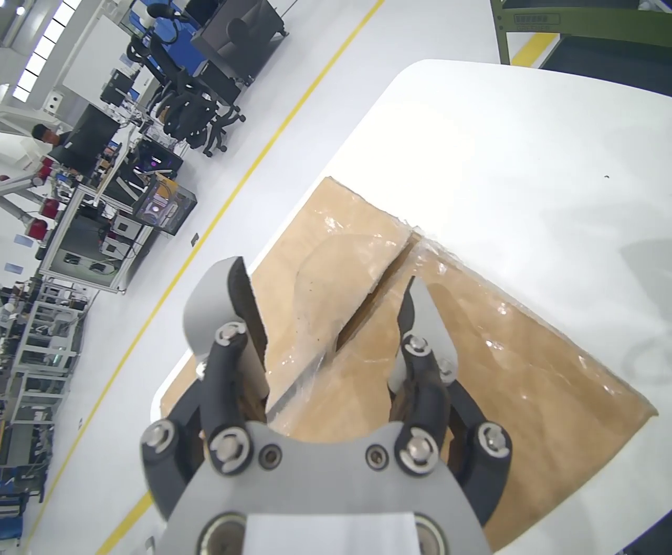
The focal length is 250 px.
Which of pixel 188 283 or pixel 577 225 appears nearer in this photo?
pixel 577 225

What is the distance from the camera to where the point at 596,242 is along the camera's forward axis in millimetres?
223

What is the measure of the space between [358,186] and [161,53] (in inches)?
107.80

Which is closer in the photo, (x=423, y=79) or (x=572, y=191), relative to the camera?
(x=572, y=191)

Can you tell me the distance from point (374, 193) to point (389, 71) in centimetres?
151.7

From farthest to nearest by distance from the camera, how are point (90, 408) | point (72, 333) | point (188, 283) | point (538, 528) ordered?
point (72, 333)
point (90, 408)
point (188, 283)
point (538, 528)

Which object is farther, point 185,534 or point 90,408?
point 90,408

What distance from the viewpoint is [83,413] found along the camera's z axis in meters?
2.707

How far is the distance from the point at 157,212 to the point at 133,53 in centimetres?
149.6

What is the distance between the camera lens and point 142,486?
156.3 centimetres

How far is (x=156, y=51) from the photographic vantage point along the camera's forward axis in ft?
6.289

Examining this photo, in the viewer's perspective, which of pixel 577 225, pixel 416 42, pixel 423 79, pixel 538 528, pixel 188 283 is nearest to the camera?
pixel 538 528

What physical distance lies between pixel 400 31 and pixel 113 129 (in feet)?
9.463

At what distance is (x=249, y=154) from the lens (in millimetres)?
2142

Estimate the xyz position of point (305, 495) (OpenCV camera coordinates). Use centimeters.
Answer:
(-0.5, 4.6, 5.1)

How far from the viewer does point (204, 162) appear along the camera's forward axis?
8.921 ft

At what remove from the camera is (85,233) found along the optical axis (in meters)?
2.659

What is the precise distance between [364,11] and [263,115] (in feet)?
3.740

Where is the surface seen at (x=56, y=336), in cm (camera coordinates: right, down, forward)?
(-417.9, 86.9, 355.0)

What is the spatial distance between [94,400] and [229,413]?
3845mm

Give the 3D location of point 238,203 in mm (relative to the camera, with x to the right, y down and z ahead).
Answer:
(-723, -613, 1998)

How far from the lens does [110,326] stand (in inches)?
117.66

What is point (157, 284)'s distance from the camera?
2468 mm
